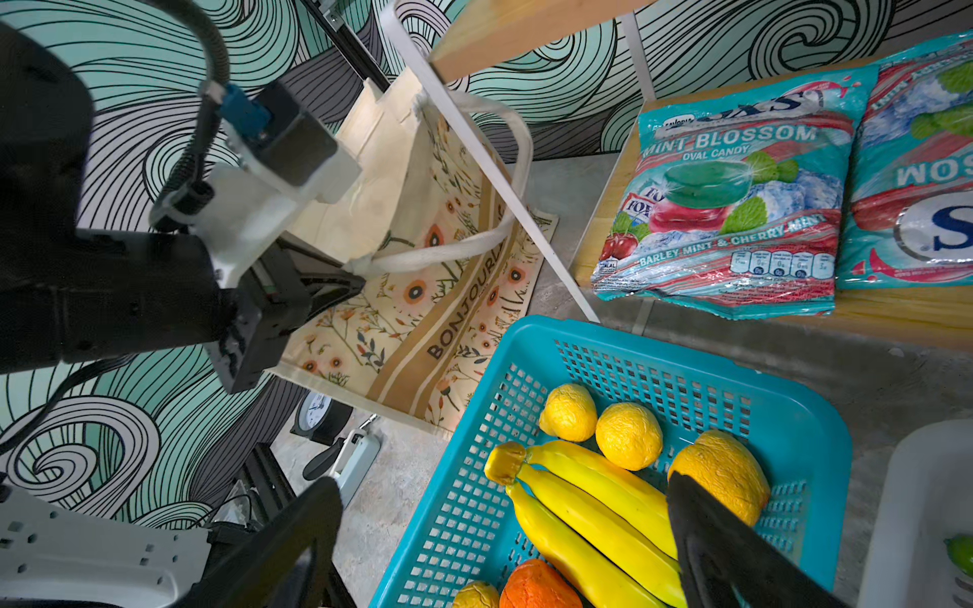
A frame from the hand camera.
Which edge of the white handle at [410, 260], left or right as the camera sees it, should a person grab to hold it at the end nearest the gripper? Answer in JSON. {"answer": "right"}
If fog creeps into the image from the bottom edge, which of the yellow round fruit at [626, 431] or the white handle is swallowed first? Answer in JSON. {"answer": "the yellow round fruit"}
Tracing a straight line with your finger from the yellow round fruit at [626, 431] toward the white handle, do you move left or right? Answer in JSON. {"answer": "left"}
